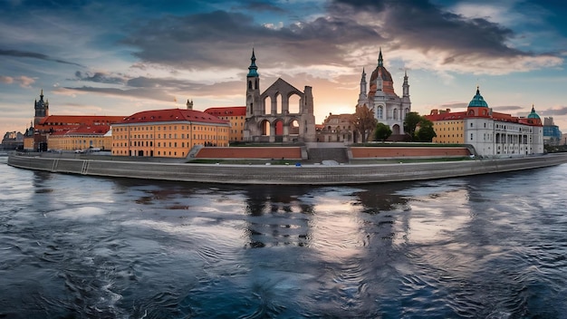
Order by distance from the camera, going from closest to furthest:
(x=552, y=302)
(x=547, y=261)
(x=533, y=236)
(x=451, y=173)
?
(x=552, y=302) → (x=547, y=261) → (x=533, y=236) → (x=451, y=173)

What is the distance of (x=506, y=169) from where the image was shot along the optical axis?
70250mm

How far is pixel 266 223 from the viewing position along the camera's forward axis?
2570 cm

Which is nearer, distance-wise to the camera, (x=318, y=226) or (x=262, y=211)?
(x=318, y=226)

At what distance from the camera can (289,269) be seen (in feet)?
54.5

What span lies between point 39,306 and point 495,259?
717 inches

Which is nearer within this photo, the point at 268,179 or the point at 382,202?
the point at 382,202

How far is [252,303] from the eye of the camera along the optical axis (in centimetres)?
1347

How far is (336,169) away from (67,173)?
46.0 metres

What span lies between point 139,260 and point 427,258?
510 inches

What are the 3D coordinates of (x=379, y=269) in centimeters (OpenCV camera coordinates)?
(395, 455, 1655)

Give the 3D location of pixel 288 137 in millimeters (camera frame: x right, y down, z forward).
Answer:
(976, -4349, 78500)

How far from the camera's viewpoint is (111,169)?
59.4 meters

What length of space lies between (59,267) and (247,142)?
5797cm

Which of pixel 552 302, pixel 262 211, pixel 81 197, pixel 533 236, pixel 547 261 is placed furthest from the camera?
pixel 81 197

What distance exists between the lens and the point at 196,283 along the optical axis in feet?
49.9

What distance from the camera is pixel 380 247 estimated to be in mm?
19781

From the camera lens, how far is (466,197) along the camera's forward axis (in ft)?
124

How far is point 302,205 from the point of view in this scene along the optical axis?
107 feet

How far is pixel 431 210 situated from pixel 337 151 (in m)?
30.9

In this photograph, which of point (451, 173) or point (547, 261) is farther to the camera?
point (451, 173)

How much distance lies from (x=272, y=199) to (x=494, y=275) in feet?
70.8

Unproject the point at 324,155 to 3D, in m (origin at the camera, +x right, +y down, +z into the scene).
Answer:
(6.15, -0.61, 59.75)
